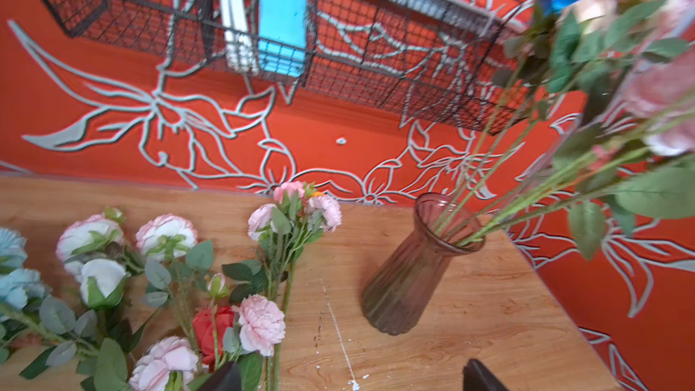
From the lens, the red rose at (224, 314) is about 339 mm away.
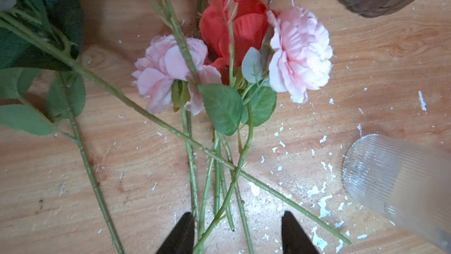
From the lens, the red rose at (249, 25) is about 157 mm away.
